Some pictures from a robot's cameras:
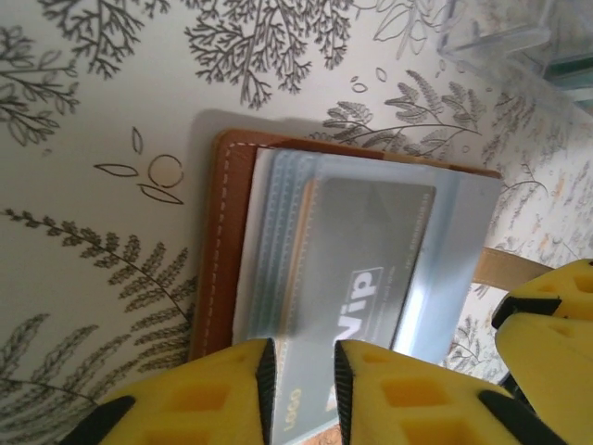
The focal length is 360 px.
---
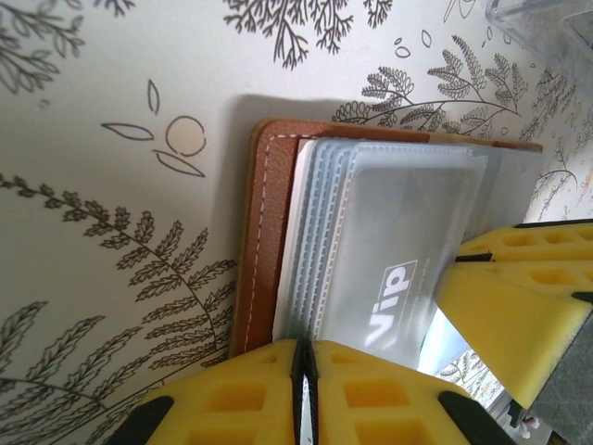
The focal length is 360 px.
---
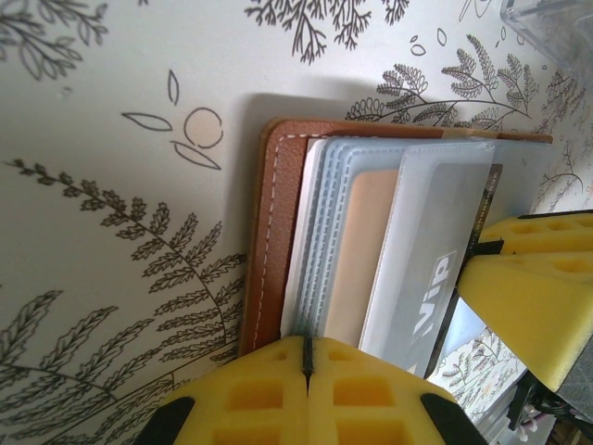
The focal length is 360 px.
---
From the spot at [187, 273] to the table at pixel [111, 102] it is 3 cm.
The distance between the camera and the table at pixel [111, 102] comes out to 5 cm.
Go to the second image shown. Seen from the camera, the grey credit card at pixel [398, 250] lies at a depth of 10 cm.
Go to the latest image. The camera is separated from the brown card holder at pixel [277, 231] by 8 cm.
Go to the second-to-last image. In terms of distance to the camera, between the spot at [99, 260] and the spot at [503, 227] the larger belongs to the spot at [503, 227].
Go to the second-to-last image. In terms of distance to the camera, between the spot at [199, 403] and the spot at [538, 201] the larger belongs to the spot at [538, 201].
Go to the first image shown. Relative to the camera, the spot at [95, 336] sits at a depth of 8 cm.
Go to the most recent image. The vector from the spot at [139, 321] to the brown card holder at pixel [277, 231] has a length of 3 cm.
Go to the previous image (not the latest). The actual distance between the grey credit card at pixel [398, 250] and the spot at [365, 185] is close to 3 cm.
